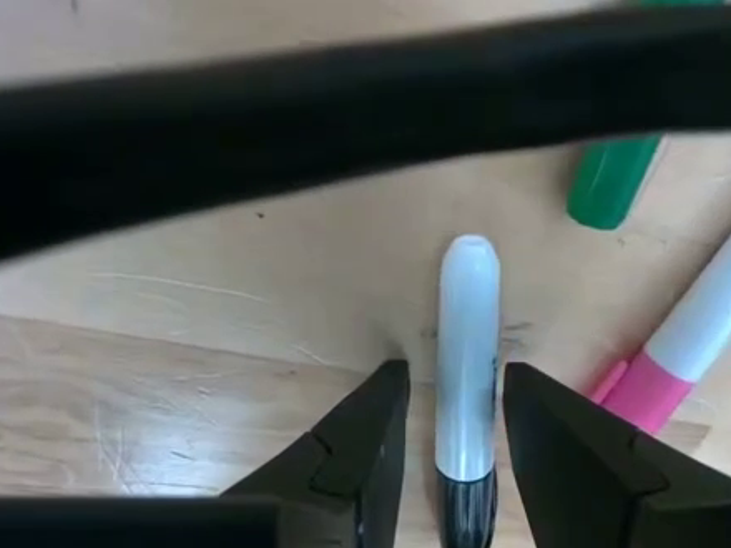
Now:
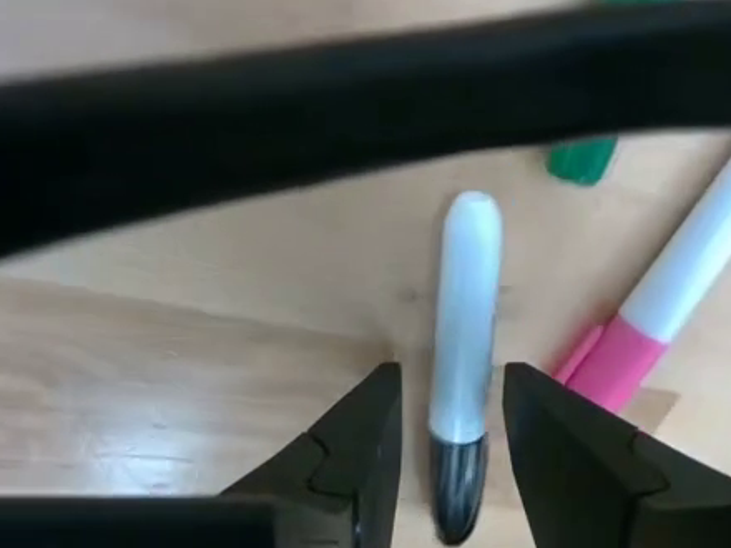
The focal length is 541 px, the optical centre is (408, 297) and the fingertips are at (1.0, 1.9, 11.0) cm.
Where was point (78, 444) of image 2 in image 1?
[110, 472]
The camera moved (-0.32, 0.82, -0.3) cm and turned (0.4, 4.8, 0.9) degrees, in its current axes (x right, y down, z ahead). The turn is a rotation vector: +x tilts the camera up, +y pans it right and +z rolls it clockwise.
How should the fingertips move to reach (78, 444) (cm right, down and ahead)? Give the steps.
Match in image 1: (110, 472)
Lens distortion: small
Corrected for the turn = (110, 472) rotated by (-0.4, -4.8, -0.9) degrees = (50, 491)
Shift in y = 491 − 444 = 47 px
Pixels from centre = 491 − 297 = 194 px
Depth = (focal length × move down − pixels from centre × move ahead) ÷ shift = (541 × 0.82 − 194 × (-0.3)) ÷ 47 = (443.62 − (-58.2)) ÷ 47 = 501.82 ÷ 47 = 10.7 cm
Right of the camera = (x − centre x) × depth ÷ focal length = (78 − 408) × 10.7 ÷ 541 = -6.5 cm
Down from the camera = (y − centre y) × depth ÷ focal length = (444 − 297) × 10.7 ÷ 541 = 2.9 cm
From the fingertips = (right, down, depth) − fingertips = (-6.5, 2.9, 10.7) − (1.0, 1.9, 11.0) = (-7.5, 1.0, -0.3) cm
Between the fingers? no
